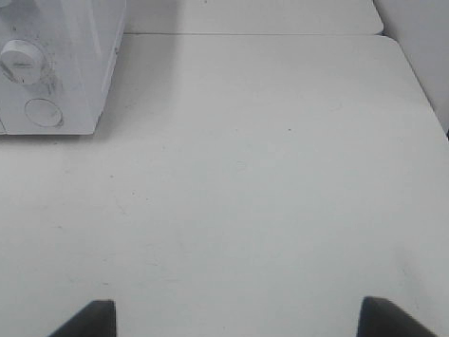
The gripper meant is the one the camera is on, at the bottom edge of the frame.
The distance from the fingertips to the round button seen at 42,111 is 44 cm.
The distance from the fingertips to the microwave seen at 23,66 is 40 cm.
